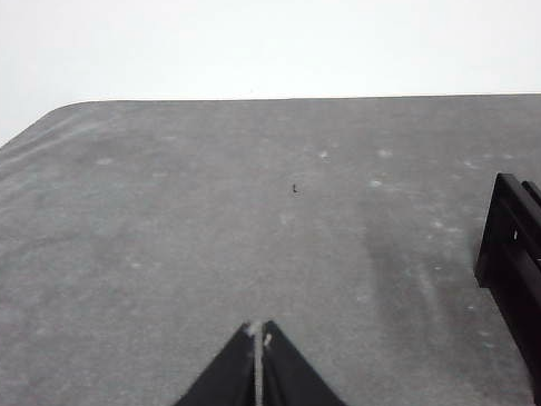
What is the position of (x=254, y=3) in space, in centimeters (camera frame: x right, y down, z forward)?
(-2.1, -25.9, 66.6)

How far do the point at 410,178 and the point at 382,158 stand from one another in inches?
2.00

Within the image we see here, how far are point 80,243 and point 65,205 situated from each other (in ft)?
0.246

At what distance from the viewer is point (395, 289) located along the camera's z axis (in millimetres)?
341

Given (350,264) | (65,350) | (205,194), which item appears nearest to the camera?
(65,350)

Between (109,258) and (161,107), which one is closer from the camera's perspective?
(109,258)

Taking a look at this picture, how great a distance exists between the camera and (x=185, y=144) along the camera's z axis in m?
0.588

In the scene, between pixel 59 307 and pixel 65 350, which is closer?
pixel 65 350

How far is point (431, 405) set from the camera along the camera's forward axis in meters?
0.258

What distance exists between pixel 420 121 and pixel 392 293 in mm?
343

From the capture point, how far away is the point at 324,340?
0.300 m

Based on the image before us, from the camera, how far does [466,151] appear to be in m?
0.538

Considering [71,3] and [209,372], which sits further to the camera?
[71,3]

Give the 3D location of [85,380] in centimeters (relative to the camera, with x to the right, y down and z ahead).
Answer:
(-10.3, 10.0, 27.8)

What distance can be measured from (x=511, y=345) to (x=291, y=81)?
1.624 feet

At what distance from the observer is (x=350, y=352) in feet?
0.958

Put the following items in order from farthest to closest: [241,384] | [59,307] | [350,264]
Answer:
[350,264] → [59,307] → [241,384]

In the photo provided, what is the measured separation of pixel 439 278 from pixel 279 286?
0.110 metres

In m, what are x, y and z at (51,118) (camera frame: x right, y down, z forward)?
(-0.305, -0.118, 0.704)

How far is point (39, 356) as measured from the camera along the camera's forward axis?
0.972 ft

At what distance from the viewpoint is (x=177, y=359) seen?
0.290 m

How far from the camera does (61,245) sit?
403mm

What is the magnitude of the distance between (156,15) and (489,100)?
456 millimetres
